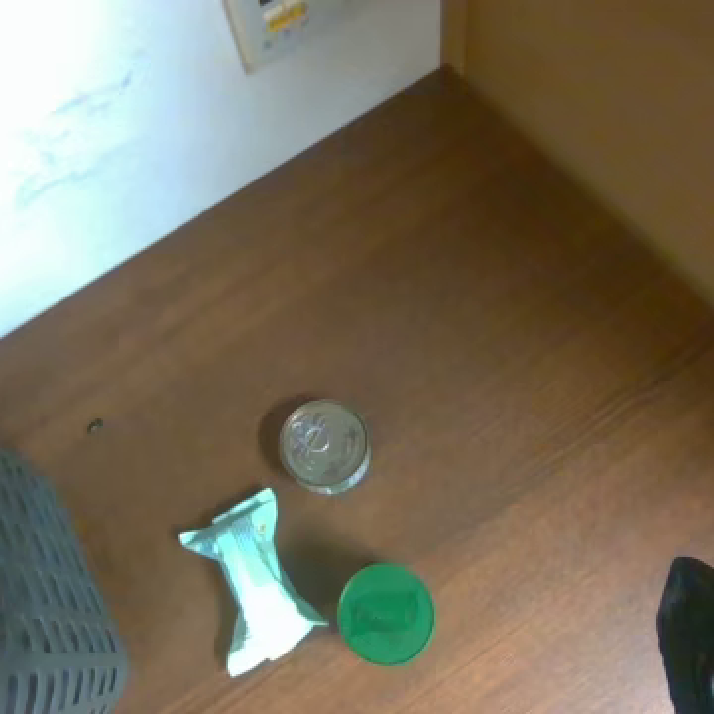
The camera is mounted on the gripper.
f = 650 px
- remaining end effector advance to the can at (326, 445): 38.6 centimeters
- the can at (326, 445) lateral position vs fingertips: 1.0 centimeters to the left
- axial distance tip to the green-lidded jar at (387, 603): 25.5 centimeters
